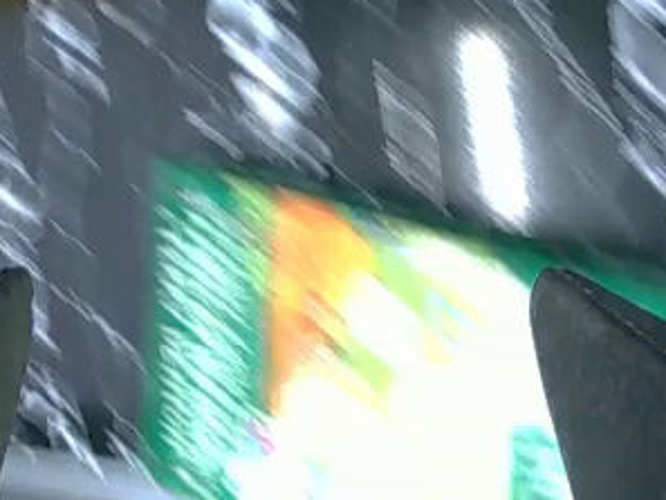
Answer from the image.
**Question:** What's the spatial distance between pixel (285,413) and pixel (386,135)? Report lengths in centimetres. Answer in JSON.
**Answer:** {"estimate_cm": 10.2}

**Question:** How far is pixel (581,458) located from pixel (243,377)? Report lengths in centimetres. Answer in JSON.
**Answer:** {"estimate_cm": 19.7}

**Question:** how far is it pixel (637,397) to pixel (241,449)
Report lengths in centimetres. Answer in JSON.
**Answer:** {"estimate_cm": 23.2}

**Question:** In this picture, how far from the camera is pixel (581,458)? Report lengths in centimetres. Answer in JSON.
**Answer:** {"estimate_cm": 13.0}

**Question:** What distance is pixel (637,397) from the camera at? Report lengths in centimetres. Answer in JSON.
**Answer:** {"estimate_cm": 10.9}

